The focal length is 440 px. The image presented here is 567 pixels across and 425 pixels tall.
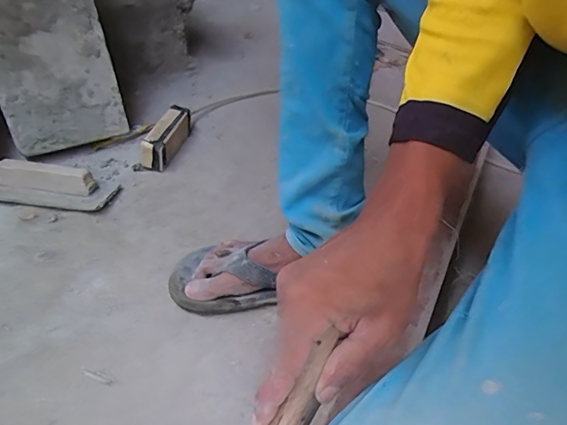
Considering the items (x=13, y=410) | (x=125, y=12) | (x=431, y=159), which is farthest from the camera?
(x=125, y=12)

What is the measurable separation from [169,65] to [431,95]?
891 mm

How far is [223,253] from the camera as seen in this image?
585mm

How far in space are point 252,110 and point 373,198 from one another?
713 mm

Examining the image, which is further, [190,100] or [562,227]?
[190,100]

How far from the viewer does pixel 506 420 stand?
0.23 metres

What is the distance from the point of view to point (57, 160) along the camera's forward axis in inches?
29.80

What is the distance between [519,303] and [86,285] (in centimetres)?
50.6

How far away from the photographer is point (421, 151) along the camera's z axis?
0.985 feet

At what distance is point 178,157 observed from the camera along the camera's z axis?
0.81 m

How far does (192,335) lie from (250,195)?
28.1cm

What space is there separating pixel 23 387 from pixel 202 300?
0.22 metres

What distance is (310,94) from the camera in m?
0.49

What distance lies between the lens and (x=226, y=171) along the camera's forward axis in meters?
0.80

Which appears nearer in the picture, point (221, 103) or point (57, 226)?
point (57, 226)

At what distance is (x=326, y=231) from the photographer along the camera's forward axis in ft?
1.73

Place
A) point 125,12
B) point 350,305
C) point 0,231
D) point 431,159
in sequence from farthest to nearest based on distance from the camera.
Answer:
1. point 125,12
2. point 0,231
3. point 431,159
4. point 350,305

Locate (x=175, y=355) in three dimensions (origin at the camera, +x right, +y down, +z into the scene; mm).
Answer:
(-128, 169, 514)

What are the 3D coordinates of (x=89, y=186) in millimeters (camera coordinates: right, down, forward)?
(-307, -41, 680)

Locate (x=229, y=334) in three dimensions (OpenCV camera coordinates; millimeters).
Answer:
(-67, 149, 536)

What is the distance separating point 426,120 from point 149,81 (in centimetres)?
84.8

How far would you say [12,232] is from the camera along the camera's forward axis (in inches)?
24.93

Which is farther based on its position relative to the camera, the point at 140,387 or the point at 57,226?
the point at 57,226
